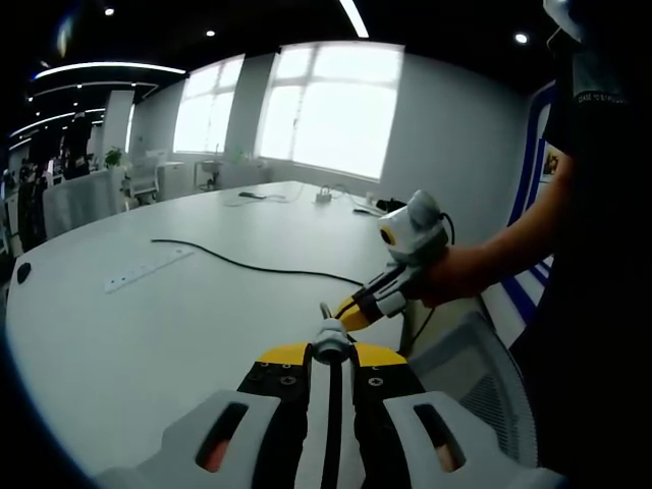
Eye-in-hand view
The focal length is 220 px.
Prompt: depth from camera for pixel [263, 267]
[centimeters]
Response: 54.8 centimeters or so.

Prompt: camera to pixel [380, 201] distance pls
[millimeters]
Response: Roughly 1587 millimeters.

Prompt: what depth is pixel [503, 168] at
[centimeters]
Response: 167.9 centimeters.

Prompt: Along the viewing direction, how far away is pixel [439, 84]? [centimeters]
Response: It's 166.4 centimeters away.

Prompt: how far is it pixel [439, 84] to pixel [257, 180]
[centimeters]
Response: Roughly 226.7 centimeters.

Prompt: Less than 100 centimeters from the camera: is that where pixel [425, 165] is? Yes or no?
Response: No.

